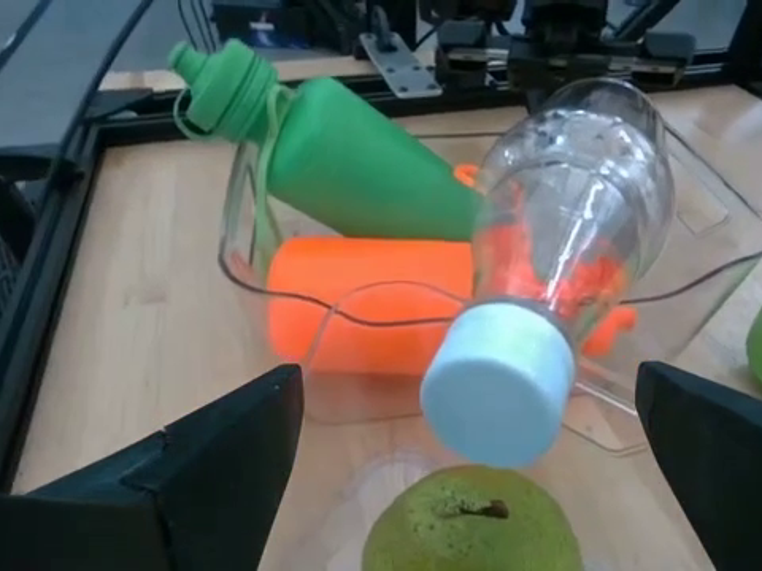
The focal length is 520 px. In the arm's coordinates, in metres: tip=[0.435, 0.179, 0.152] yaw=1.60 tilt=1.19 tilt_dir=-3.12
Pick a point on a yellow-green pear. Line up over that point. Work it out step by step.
Yellow-green pear: at (465, 521)
Going straight down, the gripper lands at: (470, 380)
Error right in the image ≈ 0.002 m
Error up in the image ≈ -0.001 m
Image right, in the arm's axes = (cos(yaw), sin(yaw)) = (cos(1.60), sin(1.60)) = (-0.029, 1.000)
Image up, in the arm's axes = (-sin(yaw), cos(yaw)) = (-1.000, -0.029)
Move = error right · image right + error up · image up = 0.002 · (-0.029, 1.000) + (-0.001) · (-1.000, -0.029) = (0.001, 0.002) m
Goal = tip + move = (0.435, 0.179) + (0.001, 0.002) = (0.436, 0.181) m
Length of the move = √(0.001² + 0.002²) = 0.002 m
Lined up before the move (within 0.02 m)? 0.002 < 0.02, so yes
